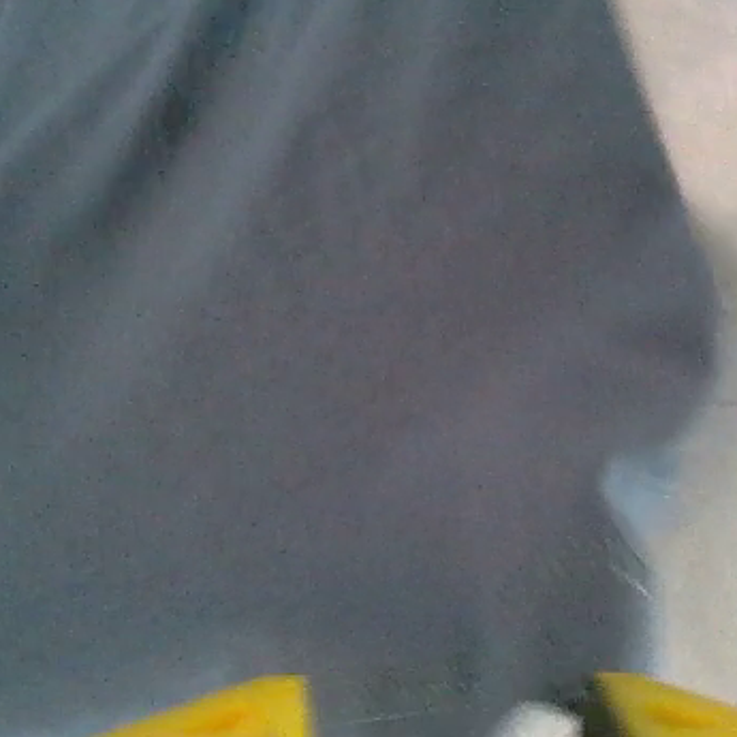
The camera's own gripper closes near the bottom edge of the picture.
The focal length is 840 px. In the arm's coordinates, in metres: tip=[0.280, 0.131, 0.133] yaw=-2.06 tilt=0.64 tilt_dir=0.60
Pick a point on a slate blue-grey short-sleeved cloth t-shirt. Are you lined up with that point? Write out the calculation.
Slate blue-grey short-sleeved cloth t-shirt: pixel (233, 280)
Where the gripper would land if it went straight down: (730, 475)
Offset right in the picture ≈ -0.134 m
Offset up in the picture ≈ 0.043 m
Picture right, in the arm's axes = (cos(yaw), sin(yaw)) = (cos(-2.06), sin(-2.06)) = (-0.470, -0.883)
Picture up, in the arm's axes = (-sin(yaw), cos(yaw)) = (0.883, -0.470)
Move = offset right * picture right + offset up * picture up = -0.134 * (-0.470, -0.883) + 0.043 * (0.883, -0.470) = (0.101, 0.098) m
Target = tip + move = (0.280, 0.131) + (0.101, 0.098) = (0.381, 0.229) m
Distance to move = sqrt(0.101^2 + 0.098^2) = 0.141 m
Lined up (within 0.02 m)? 0.141 >= 0.02, so no
